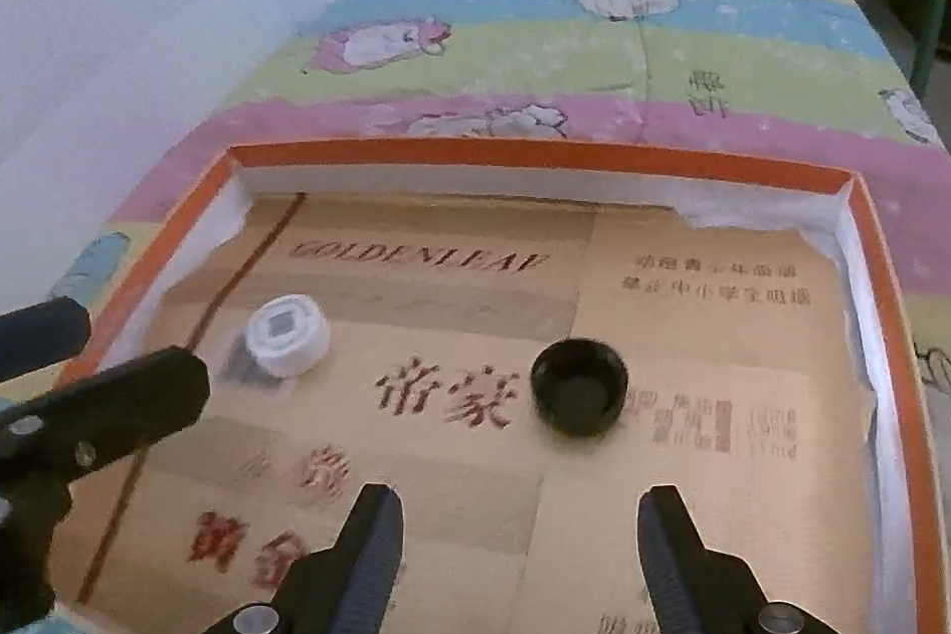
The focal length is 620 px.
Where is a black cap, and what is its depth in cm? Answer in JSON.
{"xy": [579, 394], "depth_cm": 19.0}
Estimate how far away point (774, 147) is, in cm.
29.6
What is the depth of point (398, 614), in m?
0.16
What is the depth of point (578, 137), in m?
0.31
